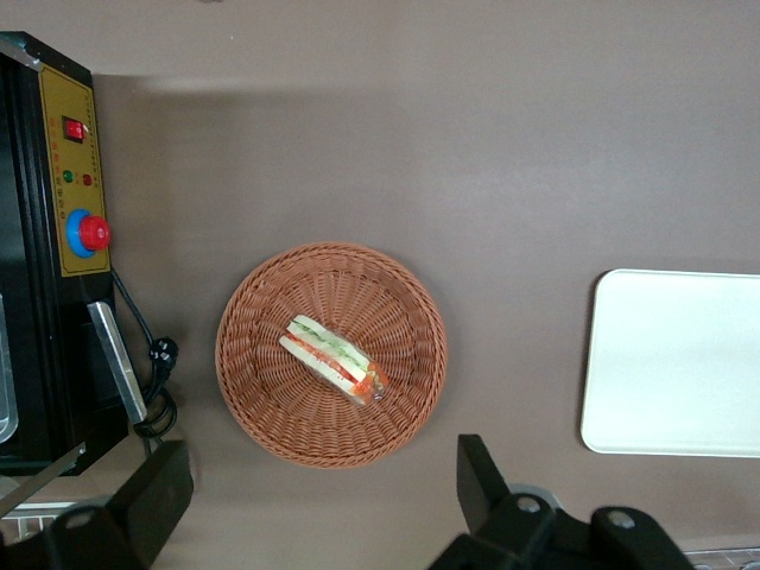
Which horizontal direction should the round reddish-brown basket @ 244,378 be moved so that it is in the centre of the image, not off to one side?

Right

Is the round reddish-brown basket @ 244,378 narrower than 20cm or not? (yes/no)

No

